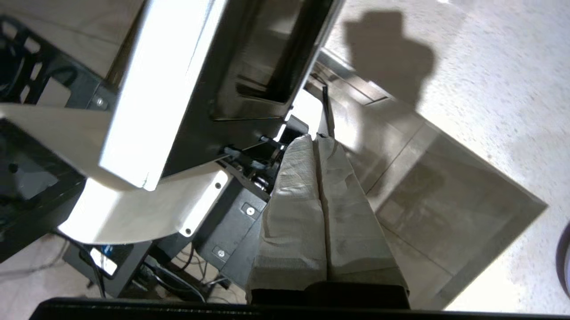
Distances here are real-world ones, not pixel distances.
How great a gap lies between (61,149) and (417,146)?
1.294ft

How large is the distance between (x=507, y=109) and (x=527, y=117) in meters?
0.024

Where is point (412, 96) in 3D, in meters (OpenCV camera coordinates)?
(0.157, -0.080, 0.358)

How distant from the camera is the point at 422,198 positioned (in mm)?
397

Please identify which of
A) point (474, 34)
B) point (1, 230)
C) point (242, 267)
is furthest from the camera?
point (242, 267)

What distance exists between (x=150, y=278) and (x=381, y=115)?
46.2cm

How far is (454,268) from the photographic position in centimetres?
40.3

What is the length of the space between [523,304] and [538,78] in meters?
0.298

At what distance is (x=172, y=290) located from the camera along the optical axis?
0.496 meters

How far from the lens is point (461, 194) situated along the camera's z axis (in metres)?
0.382

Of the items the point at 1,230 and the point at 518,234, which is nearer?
the point at 1,230

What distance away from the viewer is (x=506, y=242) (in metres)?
0.377

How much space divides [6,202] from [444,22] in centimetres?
45.2

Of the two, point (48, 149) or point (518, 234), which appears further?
point (518, 234)

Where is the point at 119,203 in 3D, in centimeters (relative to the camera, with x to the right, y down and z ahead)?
(-14.8, 3.8, 25.1)

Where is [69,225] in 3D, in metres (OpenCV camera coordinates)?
(-0.185, 0.055, 0.240)

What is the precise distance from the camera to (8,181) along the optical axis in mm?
214

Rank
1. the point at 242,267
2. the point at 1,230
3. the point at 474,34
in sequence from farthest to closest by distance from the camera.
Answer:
the point at 242,267 > the point at 474,34 > the point at 1,230

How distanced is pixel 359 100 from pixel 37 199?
0.355m

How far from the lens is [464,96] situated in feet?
1.132

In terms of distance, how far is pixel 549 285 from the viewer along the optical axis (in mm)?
375

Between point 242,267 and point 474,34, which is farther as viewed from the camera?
point 242,267

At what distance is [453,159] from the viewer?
0.378m
